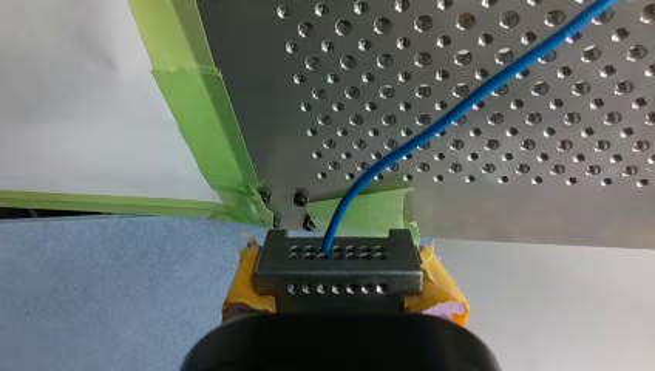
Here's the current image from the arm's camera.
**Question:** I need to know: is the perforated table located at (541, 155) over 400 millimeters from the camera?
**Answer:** No.

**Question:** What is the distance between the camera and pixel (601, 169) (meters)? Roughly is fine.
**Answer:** 0.29 meters.

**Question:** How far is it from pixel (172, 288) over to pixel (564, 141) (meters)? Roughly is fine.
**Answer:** 0.39 meters.

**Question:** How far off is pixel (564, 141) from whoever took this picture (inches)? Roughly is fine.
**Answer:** 11 inches.

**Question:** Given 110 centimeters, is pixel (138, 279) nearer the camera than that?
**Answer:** Yes.

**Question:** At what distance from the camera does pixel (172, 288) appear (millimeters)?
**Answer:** 486 millimeters.

